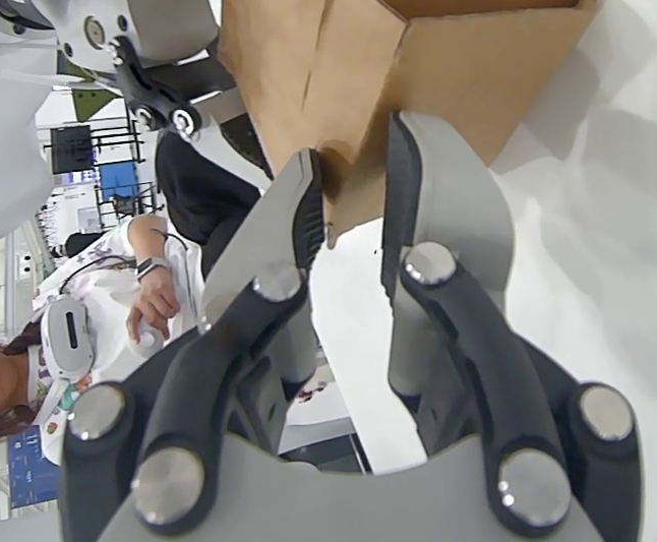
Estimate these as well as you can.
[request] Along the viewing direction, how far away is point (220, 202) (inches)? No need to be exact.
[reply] 28 inches
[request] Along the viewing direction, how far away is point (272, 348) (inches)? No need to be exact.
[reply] 3 inches
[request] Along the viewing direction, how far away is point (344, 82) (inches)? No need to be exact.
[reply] 4 inches
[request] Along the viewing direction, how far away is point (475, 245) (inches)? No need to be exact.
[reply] 4 inches
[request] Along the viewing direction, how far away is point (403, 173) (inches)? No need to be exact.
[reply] 4 inches
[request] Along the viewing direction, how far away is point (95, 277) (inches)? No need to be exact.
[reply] 41 inches
